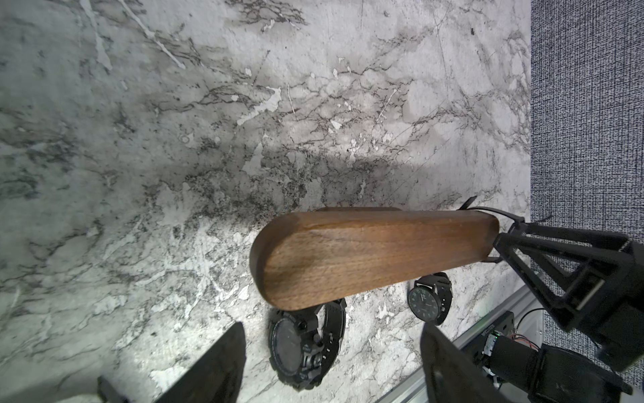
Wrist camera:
Question: Which do the jaws come closer to, the green-dialled watch at 430,302 or the chunky watch at 307,348?
A. the green-dialled watch B. the chunky watch
Answer: B. the chunky watch

